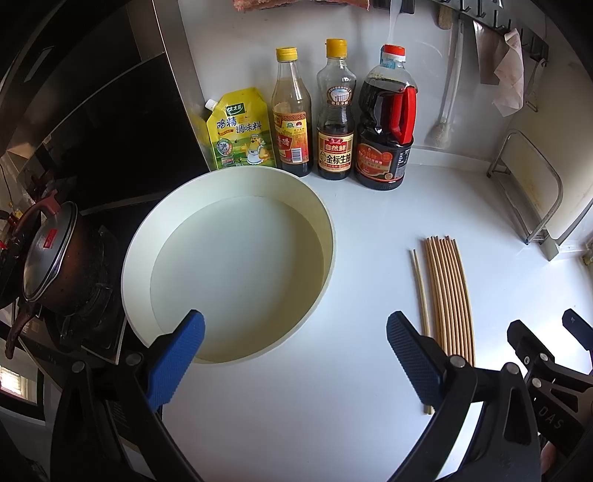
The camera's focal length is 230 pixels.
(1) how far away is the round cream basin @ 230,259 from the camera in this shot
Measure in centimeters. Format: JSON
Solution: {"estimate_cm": 30.9}
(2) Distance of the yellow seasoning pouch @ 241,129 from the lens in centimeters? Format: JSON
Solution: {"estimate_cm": 39.3}
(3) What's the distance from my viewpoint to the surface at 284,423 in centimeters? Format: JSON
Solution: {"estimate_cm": 20.6}
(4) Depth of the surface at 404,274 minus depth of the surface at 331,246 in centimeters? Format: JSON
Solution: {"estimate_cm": 5.7}
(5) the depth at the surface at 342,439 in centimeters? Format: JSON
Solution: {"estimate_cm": 18.9}
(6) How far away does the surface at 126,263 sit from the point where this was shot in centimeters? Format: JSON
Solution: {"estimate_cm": 25.5}
